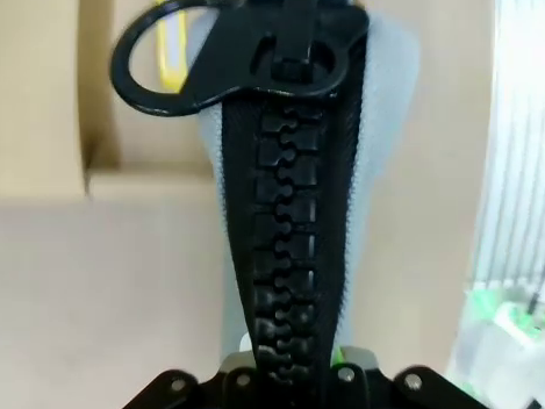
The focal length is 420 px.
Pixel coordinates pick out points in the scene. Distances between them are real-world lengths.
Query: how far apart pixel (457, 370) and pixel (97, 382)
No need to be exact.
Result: 53 centimetres.
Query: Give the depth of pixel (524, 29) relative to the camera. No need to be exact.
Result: 48 centimetres.
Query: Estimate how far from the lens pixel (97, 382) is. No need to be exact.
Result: 40 centimetres.
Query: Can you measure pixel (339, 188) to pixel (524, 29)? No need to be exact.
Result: 57 centimetres.
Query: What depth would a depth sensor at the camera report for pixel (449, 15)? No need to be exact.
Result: 34 centimetres.
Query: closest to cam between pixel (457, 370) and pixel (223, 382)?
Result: Pixel (223, 382).
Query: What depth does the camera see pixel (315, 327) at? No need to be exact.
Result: 9 centimetres.
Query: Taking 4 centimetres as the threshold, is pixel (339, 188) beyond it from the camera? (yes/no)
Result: Yes.
